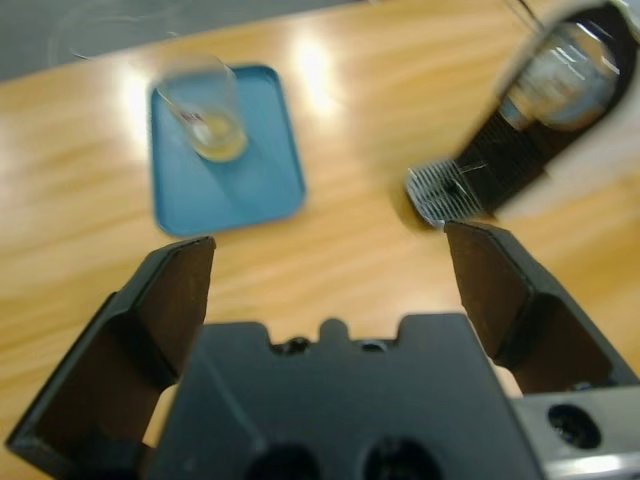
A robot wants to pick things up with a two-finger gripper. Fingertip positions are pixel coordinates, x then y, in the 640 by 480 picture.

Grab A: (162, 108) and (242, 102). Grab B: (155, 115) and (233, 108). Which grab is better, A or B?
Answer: A

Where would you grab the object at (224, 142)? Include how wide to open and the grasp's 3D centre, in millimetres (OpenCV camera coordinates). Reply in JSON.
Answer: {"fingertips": [[164, 110], [244, 99]], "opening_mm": 90, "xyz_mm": [-140, -177, 341]}

